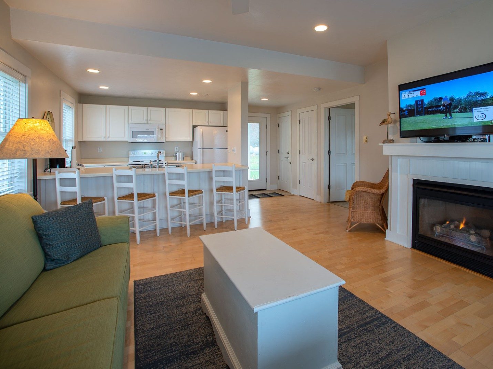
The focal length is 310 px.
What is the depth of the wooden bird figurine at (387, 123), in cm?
368.4
